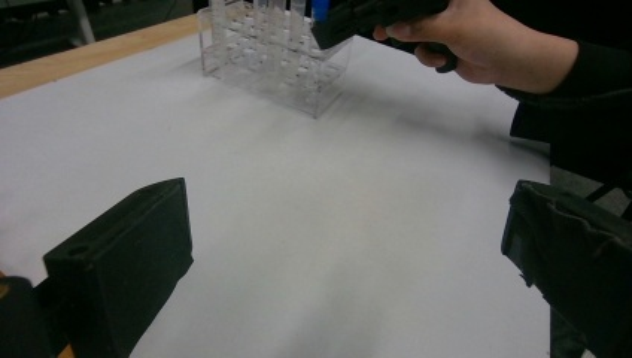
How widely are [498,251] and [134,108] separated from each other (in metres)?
0.37

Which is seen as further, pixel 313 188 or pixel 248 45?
pixel 248 45

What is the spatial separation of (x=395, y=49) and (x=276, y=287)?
0.47m

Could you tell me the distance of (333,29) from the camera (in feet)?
0.98

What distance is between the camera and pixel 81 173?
0.26 m

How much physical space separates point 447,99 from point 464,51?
0.495 ft

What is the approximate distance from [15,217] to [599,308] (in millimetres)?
308

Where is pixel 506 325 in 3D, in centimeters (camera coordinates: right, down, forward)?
(12.8, 9.9, 21.7)

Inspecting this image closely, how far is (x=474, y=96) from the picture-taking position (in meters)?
0.46

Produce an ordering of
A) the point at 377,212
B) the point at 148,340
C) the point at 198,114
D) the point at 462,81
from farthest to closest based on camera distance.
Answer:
the point at 462,81 > the point at 198,114 > the point at 377,212 > the point at 148,340

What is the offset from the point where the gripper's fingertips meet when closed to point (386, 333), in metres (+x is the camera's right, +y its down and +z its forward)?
(0.035, 0.089, 0.090)

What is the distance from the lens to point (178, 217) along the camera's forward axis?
83 millimetres

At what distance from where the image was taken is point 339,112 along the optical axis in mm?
379

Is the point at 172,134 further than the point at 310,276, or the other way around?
the point at 172,134

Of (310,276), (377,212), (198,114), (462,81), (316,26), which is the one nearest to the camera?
(310,276)

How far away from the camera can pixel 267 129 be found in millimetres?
338

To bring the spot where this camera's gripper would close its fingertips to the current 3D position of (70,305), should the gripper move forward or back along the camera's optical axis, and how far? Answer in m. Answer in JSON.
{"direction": "back", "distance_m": 0.055}

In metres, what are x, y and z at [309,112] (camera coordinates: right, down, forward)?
(-0.008, -0.076, 0.367)

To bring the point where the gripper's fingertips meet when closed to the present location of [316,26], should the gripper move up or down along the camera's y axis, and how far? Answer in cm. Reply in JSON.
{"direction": "up", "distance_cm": 15.1}

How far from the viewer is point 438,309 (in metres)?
0.22

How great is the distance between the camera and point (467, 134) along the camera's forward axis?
38.3cm

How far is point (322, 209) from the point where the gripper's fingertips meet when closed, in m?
0.16

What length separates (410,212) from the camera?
281 millimetres

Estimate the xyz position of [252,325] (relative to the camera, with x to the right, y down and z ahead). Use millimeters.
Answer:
(-38, 88, 195)

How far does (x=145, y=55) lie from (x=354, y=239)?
355 mm

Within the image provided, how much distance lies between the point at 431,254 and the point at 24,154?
0.34 m

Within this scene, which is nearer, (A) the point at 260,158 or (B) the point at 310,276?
(B) the point at 310,276
